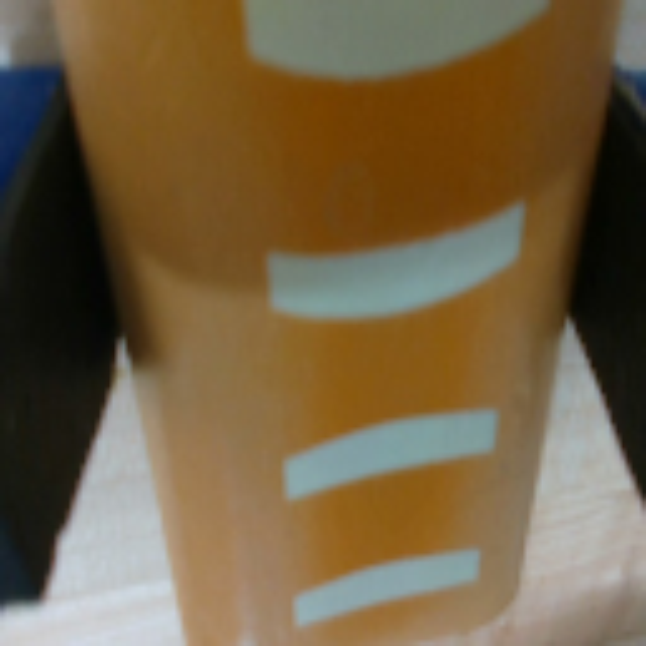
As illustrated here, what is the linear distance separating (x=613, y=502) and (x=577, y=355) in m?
0.030

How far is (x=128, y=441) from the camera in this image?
0.095 meters

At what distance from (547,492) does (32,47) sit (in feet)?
0.317

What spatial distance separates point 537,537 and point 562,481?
11 millimetres

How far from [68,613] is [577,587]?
9.7 centimetres

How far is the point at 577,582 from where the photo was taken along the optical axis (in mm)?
126

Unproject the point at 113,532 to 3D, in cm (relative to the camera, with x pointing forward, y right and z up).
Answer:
(10.2, -3.4, -2.6)

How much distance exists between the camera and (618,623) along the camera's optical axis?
5.33 inches

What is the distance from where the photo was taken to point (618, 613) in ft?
0.439

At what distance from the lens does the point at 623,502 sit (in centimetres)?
11.8

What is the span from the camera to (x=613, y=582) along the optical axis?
128 millimetres

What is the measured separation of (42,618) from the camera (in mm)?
108

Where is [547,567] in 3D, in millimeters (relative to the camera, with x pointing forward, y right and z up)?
(123, 44, -36)

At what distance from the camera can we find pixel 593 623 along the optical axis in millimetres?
134
